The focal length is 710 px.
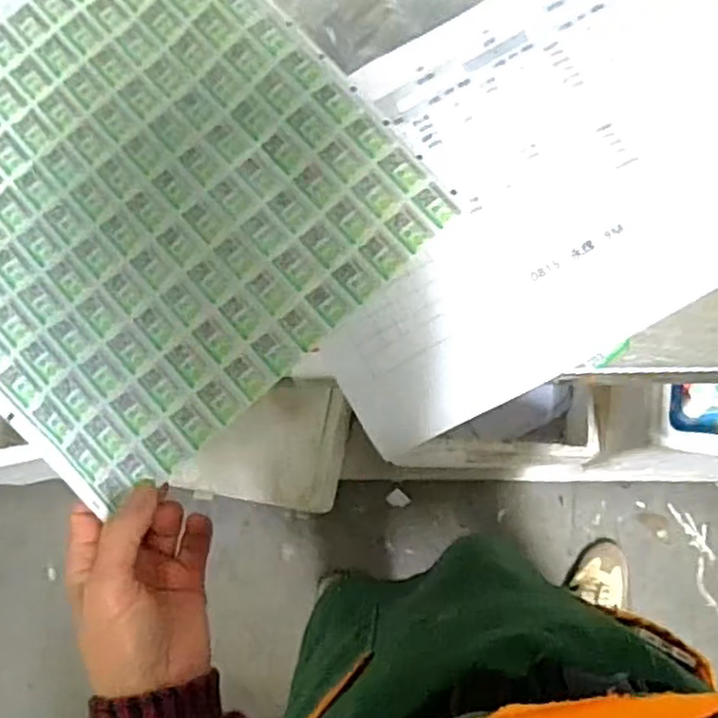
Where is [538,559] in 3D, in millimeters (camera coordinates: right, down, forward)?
(341, 381, 1293)

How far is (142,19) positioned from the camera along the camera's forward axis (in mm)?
448

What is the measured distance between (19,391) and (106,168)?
13.8 cm

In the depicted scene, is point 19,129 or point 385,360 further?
point 19,129

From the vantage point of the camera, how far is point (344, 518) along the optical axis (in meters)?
1.303

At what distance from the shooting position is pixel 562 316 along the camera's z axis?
384 mm

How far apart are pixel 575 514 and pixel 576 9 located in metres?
1.061

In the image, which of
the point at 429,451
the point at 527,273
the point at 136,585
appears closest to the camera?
the point at 136,585

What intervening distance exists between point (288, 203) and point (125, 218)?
0.094 metres

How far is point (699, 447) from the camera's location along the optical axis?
77.3 cm

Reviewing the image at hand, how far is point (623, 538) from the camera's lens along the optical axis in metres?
1.303

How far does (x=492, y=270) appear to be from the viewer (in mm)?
395

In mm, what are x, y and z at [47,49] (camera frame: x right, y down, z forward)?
(-185, -182, 449)

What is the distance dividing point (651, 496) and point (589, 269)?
1065 mm

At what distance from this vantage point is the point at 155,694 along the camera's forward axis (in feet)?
1.117

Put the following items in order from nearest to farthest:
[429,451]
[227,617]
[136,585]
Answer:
[136,585] < [429,451] < [227,617]

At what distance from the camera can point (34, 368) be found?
0.402 m

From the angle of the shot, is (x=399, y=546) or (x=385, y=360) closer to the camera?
(x=385, y=360)

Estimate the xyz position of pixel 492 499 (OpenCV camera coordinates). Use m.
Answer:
(0.255, 0.269, 1.315)

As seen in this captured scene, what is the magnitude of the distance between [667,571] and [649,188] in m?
1.109

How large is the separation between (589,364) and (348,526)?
0.987 metres

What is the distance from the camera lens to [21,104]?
1.450ft

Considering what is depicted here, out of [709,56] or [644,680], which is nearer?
[644,680]
